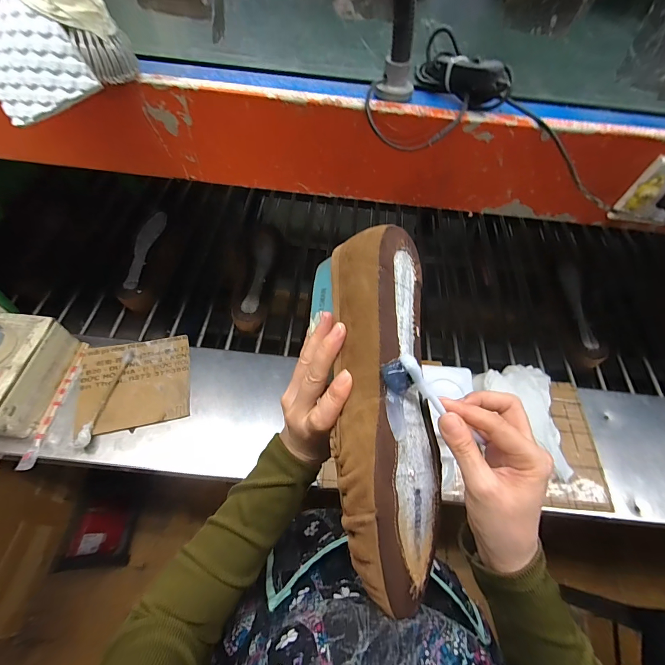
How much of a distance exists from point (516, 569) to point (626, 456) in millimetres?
578

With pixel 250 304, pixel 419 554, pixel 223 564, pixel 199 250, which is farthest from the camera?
pixel 199 250

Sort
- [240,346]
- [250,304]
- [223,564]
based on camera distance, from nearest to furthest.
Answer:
[223,564], [250,304], [240,346]

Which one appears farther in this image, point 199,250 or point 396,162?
point 199,250

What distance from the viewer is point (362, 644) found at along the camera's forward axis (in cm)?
20.9

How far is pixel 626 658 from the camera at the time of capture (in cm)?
95.9

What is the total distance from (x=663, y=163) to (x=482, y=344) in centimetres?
51.8

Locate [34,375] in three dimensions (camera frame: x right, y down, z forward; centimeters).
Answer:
(-51.8, 7.4, 58.7)

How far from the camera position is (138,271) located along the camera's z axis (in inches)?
30.89

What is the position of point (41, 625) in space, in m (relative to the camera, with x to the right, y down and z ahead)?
(-0.956, 0.964, 1.109)

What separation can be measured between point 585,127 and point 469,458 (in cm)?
31.6

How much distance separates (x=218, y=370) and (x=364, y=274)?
505 millimetres

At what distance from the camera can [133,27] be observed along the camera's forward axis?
32.1 centimetres

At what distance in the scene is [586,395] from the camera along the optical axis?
2.273ft

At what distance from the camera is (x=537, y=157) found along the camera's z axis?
330 mm

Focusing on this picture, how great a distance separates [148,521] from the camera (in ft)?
3.997

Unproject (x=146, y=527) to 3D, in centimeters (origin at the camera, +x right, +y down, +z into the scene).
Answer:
(-66.8, 70.0, 121.3)

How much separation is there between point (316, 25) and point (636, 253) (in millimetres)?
935

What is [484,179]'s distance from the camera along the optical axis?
36.0 cm

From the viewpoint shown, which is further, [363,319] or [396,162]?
[396,162]

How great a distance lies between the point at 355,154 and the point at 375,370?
23.6 centimetres

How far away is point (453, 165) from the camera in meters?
0.350

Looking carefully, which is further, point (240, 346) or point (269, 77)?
point (240, 346)
